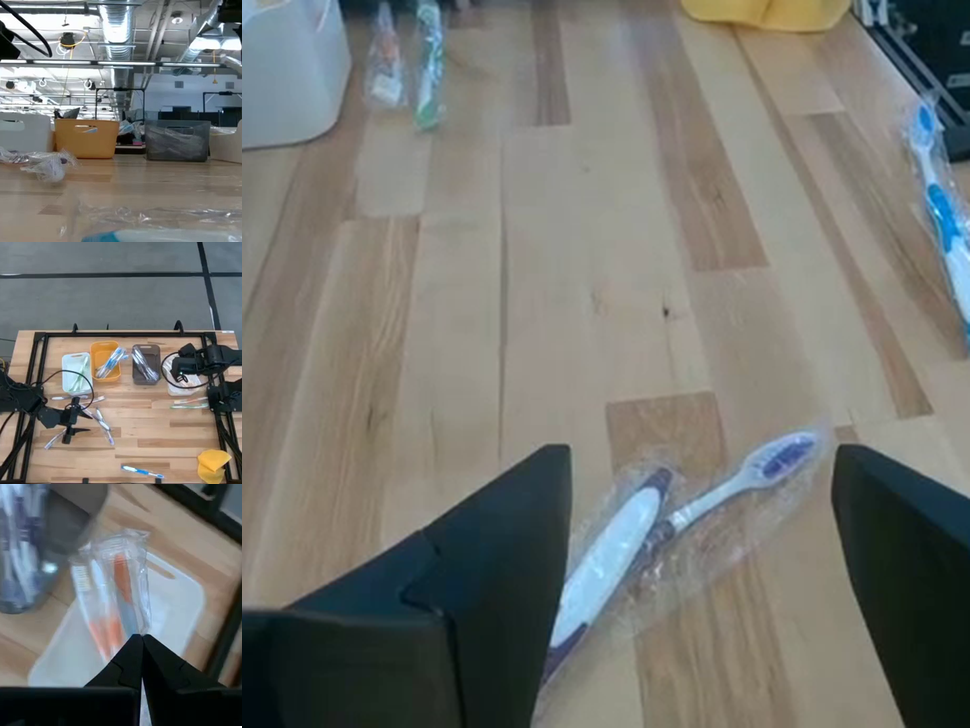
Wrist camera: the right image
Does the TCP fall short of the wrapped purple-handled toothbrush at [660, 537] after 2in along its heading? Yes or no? Yes
